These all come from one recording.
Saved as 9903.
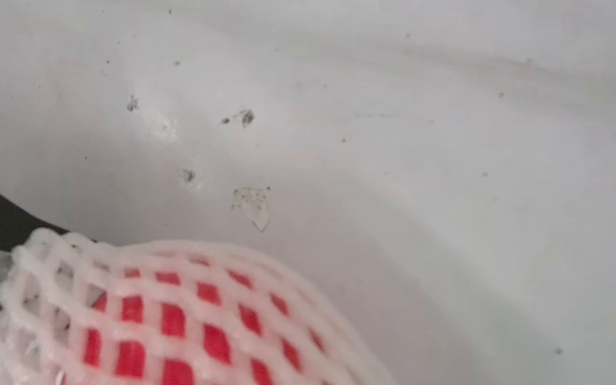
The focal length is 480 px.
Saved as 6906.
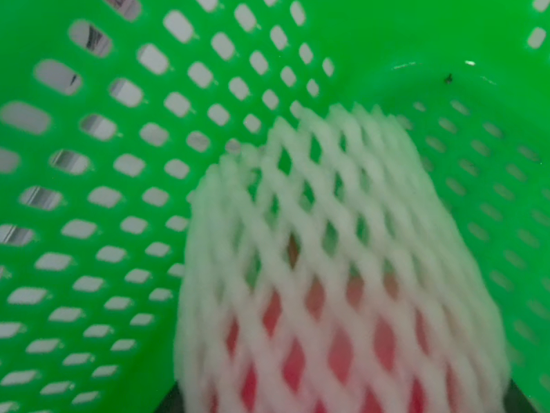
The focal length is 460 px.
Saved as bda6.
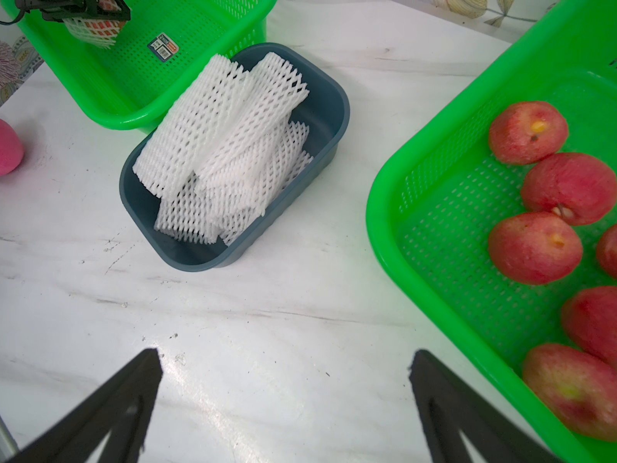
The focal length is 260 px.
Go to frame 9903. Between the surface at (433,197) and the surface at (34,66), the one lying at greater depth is the surface at (34,66).
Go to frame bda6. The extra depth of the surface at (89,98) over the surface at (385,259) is 2 inches.
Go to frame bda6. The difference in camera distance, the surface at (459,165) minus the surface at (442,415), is 8 inches.
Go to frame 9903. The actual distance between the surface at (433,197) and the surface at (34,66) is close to 5 inches.
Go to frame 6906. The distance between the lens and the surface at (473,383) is 3 inches.
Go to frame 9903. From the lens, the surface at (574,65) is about 5 inches away.
